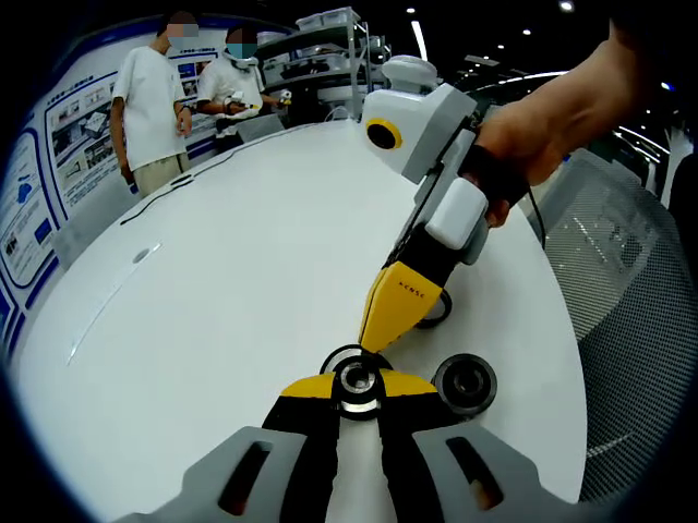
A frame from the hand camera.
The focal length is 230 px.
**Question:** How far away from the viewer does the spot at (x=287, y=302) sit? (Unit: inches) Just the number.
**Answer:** 7.6

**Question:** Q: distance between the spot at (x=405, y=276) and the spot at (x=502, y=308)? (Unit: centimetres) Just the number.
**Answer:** 12.6

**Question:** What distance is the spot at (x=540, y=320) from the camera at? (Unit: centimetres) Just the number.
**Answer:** 15.2

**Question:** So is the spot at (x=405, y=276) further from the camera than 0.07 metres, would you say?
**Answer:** yes

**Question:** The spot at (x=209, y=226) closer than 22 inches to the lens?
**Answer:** yes

